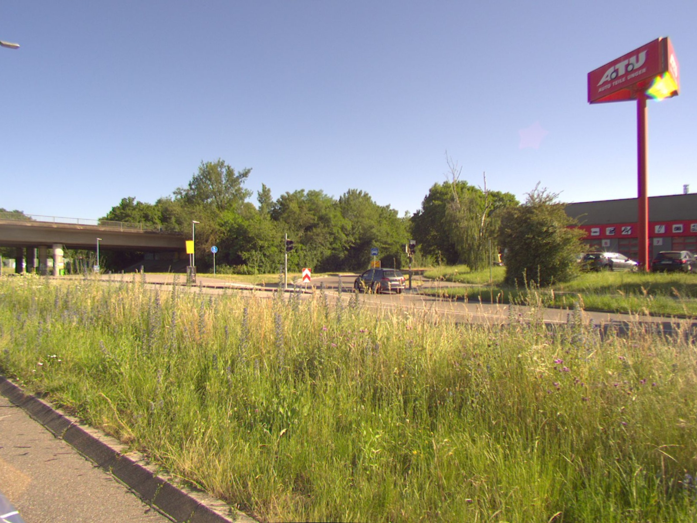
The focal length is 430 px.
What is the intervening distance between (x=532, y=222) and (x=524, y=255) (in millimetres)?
2294

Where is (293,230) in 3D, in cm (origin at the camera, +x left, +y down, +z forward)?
(869, -473, 6817)

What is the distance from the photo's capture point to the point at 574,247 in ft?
87.2

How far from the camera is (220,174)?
64299mm

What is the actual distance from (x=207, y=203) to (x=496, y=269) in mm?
45859

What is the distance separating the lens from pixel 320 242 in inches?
2704

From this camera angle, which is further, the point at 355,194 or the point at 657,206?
the point at 355,194

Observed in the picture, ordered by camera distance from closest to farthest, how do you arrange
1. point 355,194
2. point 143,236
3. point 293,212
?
point 143,236 < point 293,212 < point 355,194

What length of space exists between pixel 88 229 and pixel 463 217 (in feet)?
155

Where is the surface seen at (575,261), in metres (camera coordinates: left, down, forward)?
(-13.53, 0.00, 27.04)

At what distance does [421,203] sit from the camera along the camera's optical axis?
257 ft

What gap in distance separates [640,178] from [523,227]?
338 inches

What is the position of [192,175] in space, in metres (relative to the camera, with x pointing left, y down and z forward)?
(23.87, -12.77, 64.93)

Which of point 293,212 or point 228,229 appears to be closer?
point 228,229

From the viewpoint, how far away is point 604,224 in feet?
162

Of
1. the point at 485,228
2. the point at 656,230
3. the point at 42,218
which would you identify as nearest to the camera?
the point at 485,228

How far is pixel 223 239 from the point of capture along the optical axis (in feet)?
212

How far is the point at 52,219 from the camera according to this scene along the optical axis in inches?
2042

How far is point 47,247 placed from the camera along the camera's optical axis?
6592 centimetres

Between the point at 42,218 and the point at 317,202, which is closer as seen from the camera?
the point at 42,218

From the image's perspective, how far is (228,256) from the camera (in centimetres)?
6233

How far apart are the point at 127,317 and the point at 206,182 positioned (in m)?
63.3

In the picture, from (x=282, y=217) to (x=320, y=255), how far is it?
28.8ft
